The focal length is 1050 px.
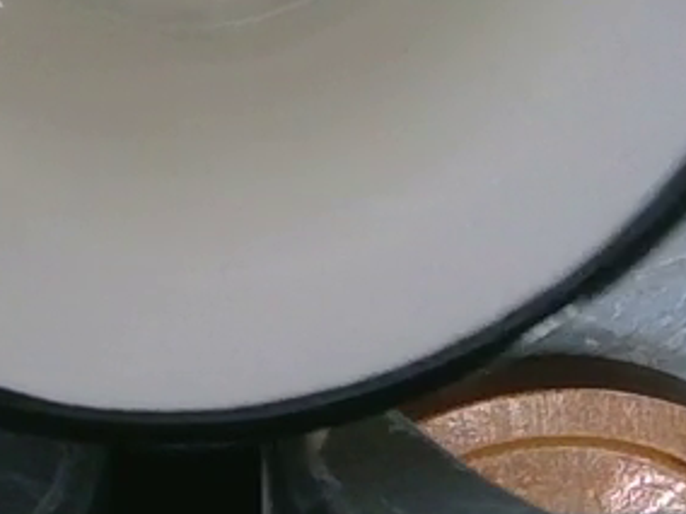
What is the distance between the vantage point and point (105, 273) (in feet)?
0.26

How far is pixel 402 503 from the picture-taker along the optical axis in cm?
8.1

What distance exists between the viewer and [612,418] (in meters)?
0.19

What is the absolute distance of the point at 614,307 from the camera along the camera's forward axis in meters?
0.20

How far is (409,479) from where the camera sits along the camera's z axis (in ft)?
0.28

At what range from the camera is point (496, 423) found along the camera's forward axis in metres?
0.19

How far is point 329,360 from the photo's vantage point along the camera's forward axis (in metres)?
0.07

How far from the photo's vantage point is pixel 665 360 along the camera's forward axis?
0.656 ft

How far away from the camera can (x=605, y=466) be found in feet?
0.65

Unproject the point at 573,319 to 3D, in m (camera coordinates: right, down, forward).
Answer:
(0.041, 0.011, 0.196)
